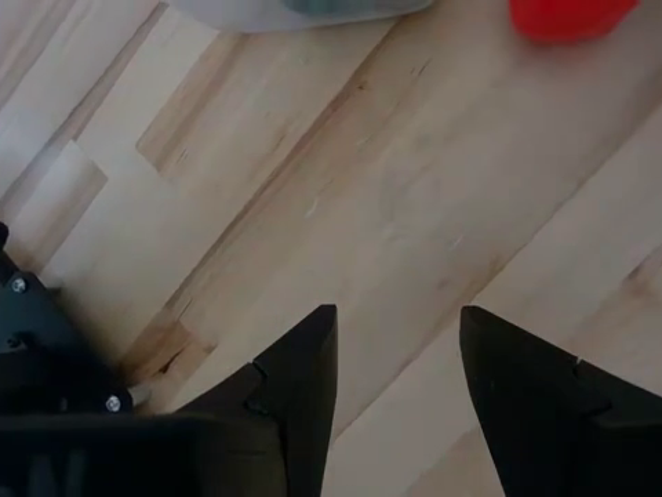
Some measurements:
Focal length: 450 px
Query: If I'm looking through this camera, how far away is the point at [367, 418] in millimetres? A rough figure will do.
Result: 256
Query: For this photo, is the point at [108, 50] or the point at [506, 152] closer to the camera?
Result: point at [506, 152]
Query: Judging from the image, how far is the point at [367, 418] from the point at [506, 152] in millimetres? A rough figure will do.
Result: 169
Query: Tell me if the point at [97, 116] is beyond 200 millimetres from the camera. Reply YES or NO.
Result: YES.
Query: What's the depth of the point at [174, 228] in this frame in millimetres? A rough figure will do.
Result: 302
